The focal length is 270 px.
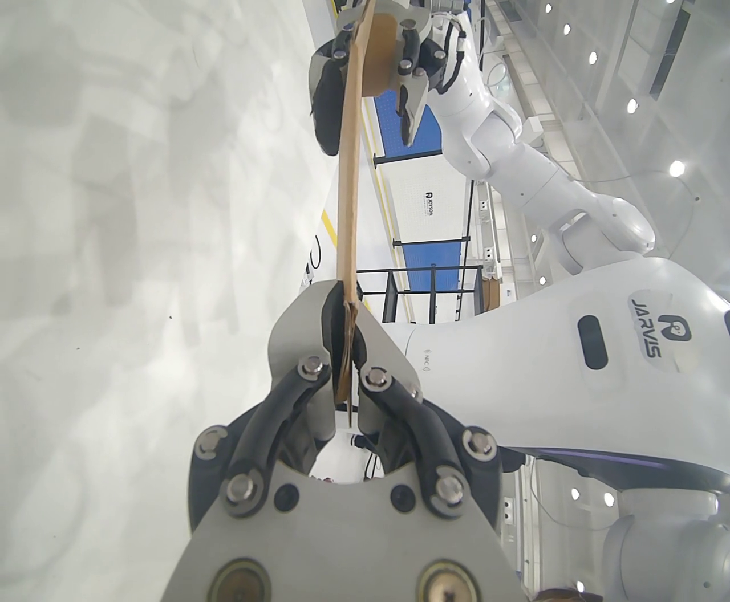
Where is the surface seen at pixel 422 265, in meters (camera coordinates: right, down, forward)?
(1.088, -0.593, 4.041)

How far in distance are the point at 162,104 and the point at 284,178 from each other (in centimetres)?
20.2

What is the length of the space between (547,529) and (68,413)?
577.9cm

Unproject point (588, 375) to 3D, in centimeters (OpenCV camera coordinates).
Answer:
(27.9, 8.1, 30.3)

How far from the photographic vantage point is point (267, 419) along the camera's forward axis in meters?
0.073

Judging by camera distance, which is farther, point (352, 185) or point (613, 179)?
point (613, 179)

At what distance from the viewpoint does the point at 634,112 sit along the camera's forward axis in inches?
125.52

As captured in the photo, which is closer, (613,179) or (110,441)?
(110,441)

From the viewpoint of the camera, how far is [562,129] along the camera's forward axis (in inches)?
174.23

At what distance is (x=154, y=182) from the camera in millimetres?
211

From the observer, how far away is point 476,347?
0.413 meters

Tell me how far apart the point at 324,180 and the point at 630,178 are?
5083mm

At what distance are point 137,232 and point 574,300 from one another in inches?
19.15

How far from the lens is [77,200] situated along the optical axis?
0.161 m

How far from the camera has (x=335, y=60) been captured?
0.175m

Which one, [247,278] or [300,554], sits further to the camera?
[247,278]

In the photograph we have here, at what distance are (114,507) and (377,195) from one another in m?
3.652

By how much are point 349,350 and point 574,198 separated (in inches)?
20.29

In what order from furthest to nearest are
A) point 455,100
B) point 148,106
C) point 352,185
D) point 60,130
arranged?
point 455,100
point 148,106
point 60,130
point 352,185

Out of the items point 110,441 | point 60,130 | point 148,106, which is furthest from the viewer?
point 148,106

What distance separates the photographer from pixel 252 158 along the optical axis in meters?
0.330

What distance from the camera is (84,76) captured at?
0.155 m

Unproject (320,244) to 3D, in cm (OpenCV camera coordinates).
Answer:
(-20.4, -45.0, 199.6)
